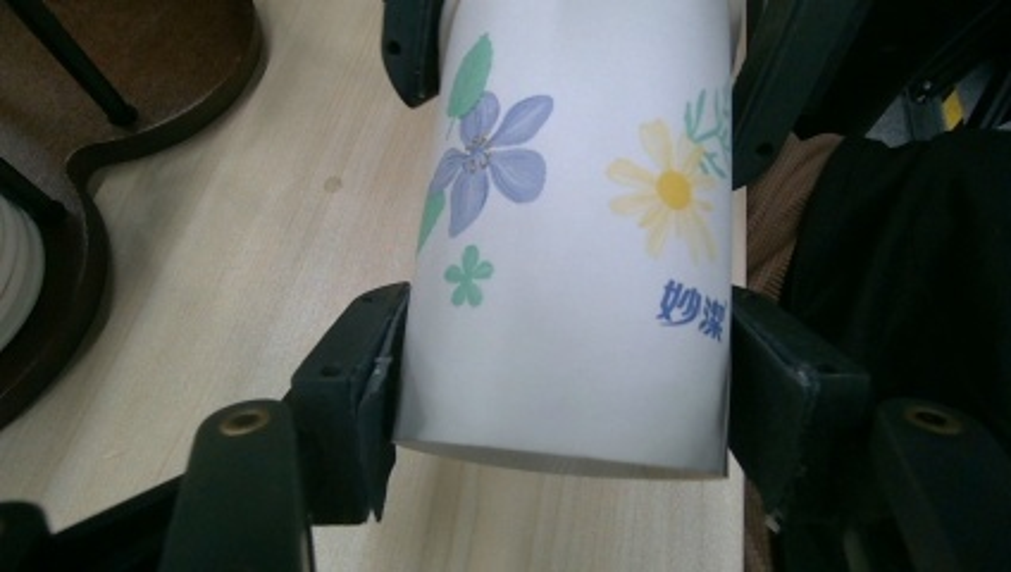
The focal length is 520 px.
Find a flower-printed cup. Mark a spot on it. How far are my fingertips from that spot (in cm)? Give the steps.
Where the fingertips would meet: pixel (550, 320), depth ≈ 11.4 cm
Flower-printed cup: pixel (566, 349), depth ≈ 5.8 cm
Forward = object depth - fingertip depth = 5.8 - 11.4 = -5.6 cm
Right of the fingertips ≈ -0.3 cm
Down from the fingertips ≈ 0.0 cm
Total distance = √(forward² + right² + down²) = √((-5.6)² + (-0.3)² + 0.0²) = 5.6 cm
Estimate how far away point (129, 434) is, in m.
0.139
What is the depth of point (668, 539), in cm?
15.0
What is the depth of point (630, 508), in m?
0.152
